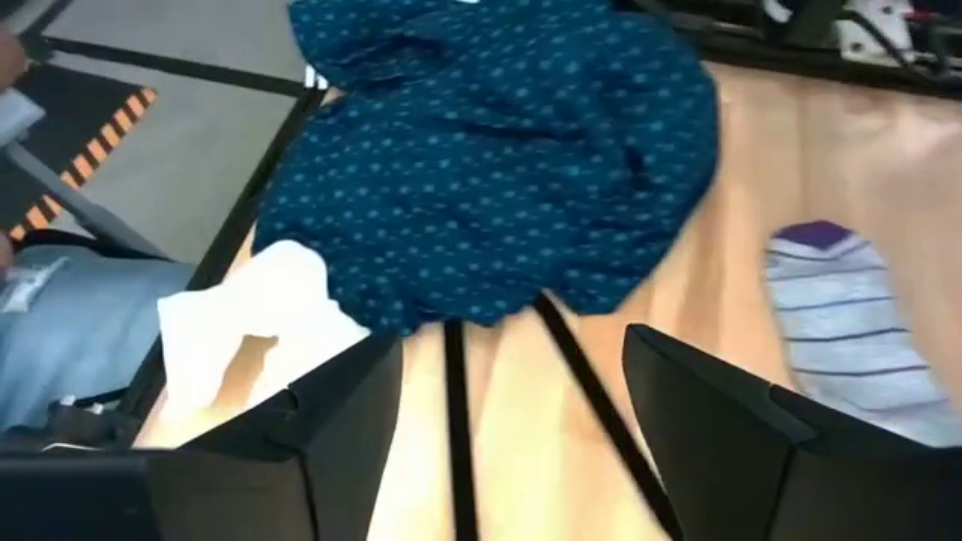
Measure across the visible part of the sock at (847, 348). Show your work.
Real span ≈ 6.9 cm
Opposite edges: (794, 375), (902, 322)
Apparent span = √((902 − 794)² + (375 − 322)²) = 120 px
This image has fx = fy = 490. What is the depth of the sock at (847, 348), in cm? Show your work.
Depth = focal length × real span / apparent span = 490 × 6.9 / 120 = 28.2 cm
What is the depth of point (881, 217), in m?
0.330
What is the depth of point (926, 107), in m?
0.370
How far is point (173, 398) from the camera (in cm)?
27.6
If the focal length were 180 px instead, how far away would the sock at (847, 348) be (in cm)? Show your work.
Depth = focal length × real span / apparent span = 180 × 6.9 / 120 = 10.3 cm
